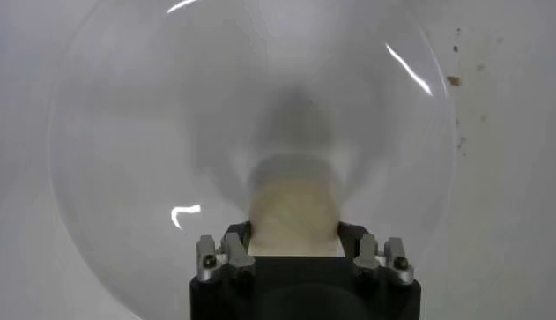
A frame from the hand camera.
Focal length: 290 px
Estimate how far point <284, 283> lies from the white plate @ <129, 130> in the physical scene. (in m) 0.168 metres
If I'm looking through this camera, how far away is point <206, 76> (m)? 0.231 metres
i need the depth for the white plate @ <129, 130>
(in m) 0.226 metres
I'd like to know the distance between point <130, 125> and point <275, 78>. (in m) 0.120 metres
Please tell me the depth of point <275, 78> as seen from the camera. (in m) 0.238 metres
